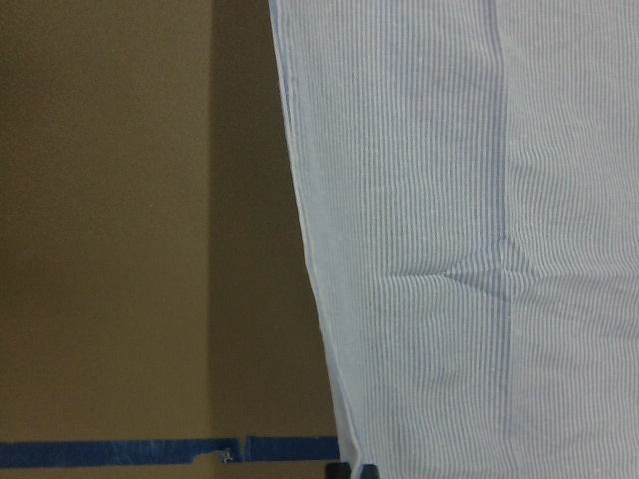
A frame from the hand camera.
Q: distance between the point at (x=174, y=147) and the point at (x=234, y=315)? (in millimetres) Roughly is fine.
79 mm

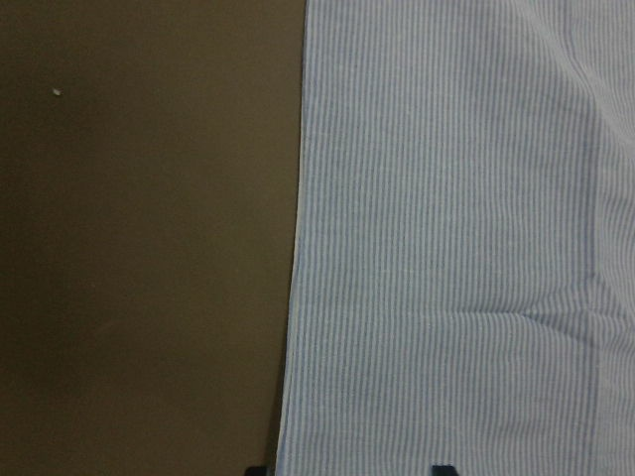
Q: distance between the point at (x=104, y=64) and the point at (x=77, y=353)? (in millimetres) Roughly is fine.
117 mm

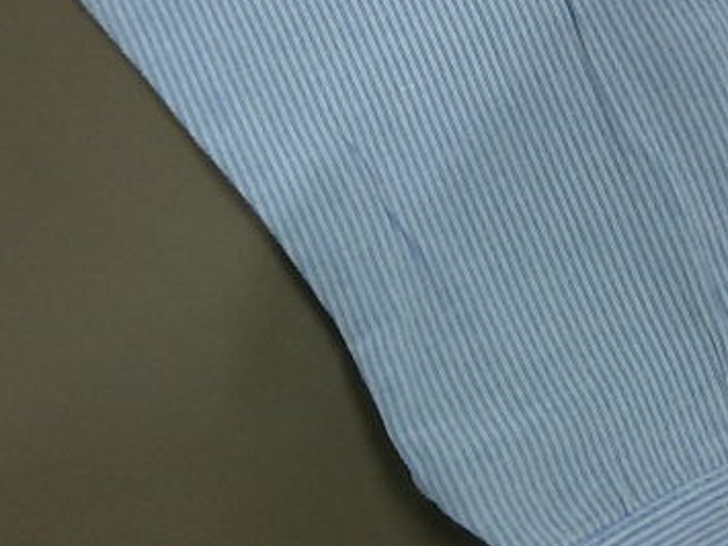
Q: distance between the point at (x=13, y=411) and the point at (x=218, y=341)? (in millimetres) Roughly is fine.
53 mm

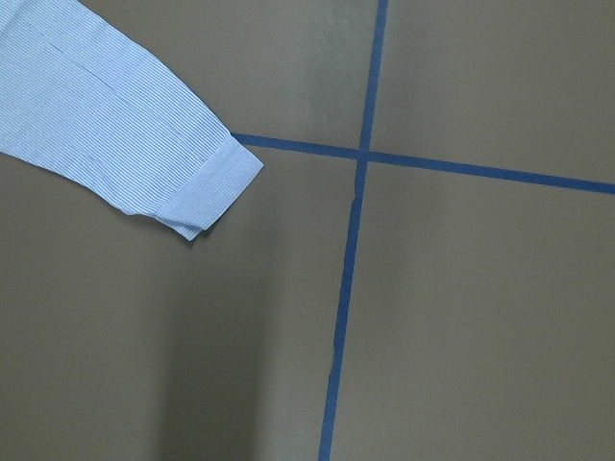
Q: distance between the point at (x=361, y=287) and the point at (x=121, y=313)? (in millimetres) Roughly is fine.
220 mm

